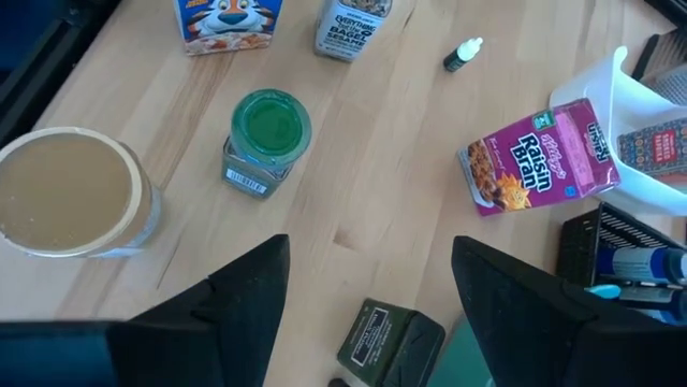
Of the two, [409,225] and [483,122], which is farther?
[483,122]

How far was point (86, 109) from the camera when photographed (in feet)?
0.845

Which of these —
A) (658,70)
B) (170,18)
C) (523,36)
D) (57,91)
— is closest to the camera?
(57,91)

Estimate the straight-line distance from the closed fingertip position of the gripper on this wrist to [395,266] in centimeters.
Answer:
22.0

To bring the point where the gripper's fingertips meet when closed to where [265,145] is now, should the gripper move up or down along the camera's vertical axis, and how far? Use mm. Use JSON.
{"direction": "up", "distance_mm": 44}

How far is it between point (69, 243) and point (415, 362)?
20.1cm

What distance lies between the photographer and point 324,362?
11.14 inches

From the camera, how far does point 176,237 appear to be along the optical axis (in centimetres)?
26.3

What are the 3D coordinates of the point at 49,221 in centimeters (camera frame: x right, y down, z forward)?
(-12.5, 1.3, 14.8)

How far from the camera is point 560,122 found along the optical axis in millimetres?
252

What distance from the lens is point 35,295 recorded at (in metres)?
0.228

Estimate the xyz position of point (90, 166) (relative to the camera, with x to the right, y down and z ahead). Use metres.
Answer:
(-0.114, -0.012, 0.157)

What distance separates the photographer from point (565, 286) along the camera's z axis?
0.072 m

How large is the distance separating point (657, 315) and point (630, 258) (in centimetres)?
5.8

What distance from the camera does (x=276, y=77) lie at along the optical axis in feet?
1.027

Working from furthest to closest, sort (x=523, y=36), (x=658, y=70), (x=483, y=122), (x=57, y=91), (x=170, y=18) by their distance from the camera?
(x=658, y=70)
(x=523, y=36)
(x=483, y=122)
(x=170, y=18)
(x=57, y=91)

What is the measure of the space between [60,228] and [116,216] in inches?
0.84

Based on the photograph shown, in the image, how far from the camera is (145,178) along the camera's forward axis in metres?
0.172

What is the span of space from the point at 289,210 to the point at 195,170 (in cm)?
8.1

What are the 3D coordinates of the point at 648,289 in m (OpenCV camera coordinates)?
(0.315, 0.099, 0.353)

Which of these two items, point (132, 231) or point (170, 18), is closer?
point (132, 231)

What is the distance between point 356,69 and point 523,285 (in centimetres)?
30.6

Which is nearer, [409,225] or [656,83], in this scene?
[409,225]

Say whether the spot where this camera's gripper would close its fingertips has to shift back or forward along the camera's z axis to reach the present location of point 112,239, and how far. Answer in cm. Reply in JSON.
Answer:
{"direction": "forward", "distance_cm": 4.5}

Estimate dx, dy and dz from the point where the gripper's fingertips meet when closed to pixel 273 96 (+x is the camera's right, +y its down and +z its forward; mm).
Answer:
(-49, -73, 87)

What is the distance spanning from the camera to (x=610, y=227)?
37.5 centimetres

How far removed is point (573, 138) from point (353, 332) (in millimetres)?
225
